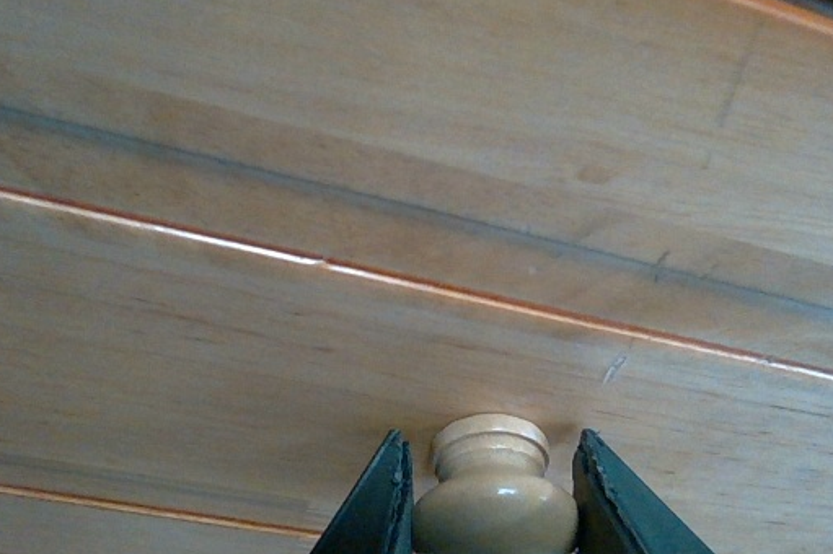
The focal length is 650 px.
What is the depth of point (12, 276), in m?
0.080
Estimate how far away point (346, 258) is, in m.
0.078
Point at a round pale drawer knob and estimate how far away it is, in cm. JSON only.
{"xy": [494, 525], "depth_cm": 8.9}
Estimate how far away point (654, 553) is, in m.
0.072
